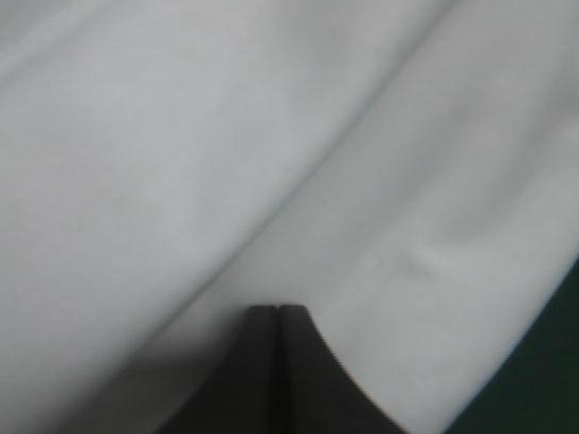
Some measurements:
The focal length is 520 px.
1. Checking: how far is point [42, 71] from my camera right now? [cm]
9.7 centimeters
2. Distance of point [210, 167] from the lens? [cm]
11.1 centimeters
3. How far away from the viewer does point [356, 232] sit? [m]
0.131 meters
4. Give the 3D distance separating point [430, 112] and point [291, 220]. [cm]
4.9 centimeters
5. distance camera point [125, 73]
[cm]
10.3 centimeters
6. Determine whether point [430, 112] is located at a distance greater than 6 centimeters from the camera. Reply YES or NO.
YES
